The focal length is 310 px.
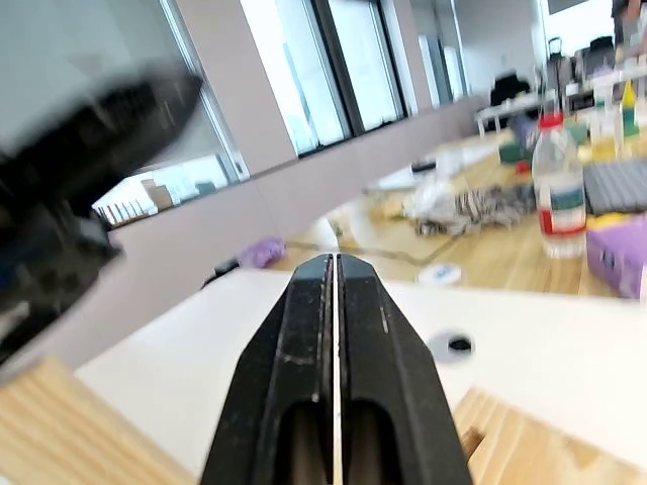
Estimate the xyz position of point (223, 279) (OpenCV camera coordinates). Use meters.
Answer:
(-0.305, 0.078, 0.876)

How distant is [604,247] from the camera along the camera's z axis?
386mm

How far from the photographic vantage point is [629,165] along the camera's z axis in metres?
0.643

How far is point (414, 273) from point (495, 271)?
136mm

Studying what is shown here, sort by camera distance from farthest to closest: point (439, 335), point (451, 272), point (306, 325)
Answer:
1. point (451, 272)
2. point (439, 335)
3. point (306, 325)

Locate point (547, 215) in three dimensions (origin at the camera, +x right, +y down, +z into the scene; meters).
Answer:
(0.330, -0.055, 0.470)

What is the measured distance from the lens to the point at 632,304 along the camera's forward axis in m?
0.329

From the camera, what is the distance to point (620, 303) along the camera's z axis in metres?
0.336

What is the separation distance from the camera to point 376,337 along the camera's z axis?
0.202 feet

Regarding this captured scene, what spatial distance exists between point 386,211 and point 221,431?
967 mm

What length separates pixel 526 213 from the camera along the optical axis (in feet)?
2.085

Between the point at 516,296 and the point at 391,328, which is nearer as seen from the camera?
the point at 391,328

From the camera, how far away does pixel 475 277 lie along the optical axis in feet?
1.664

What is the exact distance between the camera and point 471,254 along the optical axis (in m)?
0.576

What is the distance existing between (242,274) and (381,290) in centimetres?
83.9

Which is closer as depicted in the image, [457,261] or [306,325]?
[306,325]

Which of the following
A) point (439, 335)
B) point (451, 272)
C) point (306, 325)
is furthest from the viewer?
point (451, 272)

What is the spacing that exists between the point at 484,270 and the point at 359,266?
19.70 inches

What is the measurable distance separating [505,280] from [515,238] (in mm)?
140

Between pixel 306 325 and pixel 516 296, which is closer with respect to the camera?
pixel 306 325

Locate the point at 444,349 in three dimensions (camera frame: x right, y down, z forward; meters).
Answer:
(0.136, 0.116, 0.368)

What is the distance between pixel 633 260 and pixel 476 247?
262 mm

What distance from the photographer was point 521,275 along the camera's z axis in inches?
18.59
